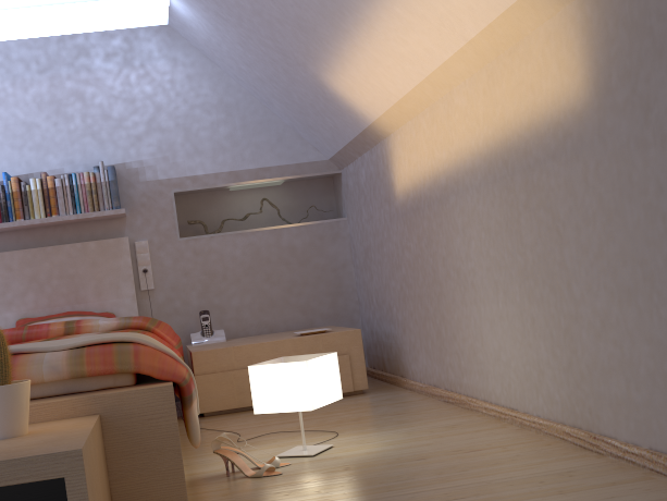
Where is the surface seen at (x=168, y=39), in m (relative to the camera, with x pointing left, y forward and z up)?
(0.97, 5.71, 1.24)

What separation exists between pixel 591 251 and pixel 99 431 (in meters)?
1.43

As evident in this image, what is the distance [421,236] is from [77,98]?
2.40 metres

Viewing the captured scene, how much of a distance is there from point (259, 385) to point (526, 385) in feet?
2.97

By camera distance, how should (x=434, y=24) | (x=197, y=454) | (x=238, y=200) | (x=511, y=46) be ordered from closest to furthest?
1. (x=511, y=46)
2. (x=434, y=24)
3. (x=197, y=454)
4. (x=238, y=200)

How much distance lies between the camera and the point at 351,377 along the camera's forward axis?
484 cm

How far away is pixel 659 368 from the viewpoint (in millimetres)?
2428

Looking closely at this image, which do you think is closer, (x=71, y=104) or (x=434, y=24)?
(x=434, y=24)

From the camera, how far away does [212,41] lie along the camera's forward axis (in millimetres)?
5381

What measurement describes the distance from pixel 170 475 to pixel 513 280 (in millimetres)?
1374

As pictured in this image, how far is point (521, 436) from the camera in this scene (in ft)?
10.4

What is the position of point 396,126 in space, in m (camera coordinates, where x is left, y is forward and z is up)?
(-0.29, 4.50, 0.56)

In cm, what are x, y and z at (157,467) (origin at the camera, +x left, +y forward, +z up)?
(49, 261, -60)

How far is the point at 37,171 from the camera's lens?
552cm

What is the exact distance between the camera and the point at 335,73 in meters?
4.44

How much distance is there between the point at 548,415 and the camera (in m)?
3.15

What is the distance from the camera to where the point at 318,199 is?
612cm

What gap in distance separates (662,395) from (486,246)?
1192mm

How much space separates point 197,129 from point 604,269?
138 inches

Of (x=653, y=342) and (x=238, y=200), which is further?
(x=238, y=200)

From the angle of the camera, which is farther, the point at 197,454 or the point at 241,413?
the point at 241,413

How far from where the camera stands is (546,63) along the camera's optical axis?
288 centimetres

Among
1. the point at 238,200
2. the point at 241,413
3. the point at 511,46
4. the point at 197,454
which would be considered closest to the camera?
the point at 511,46
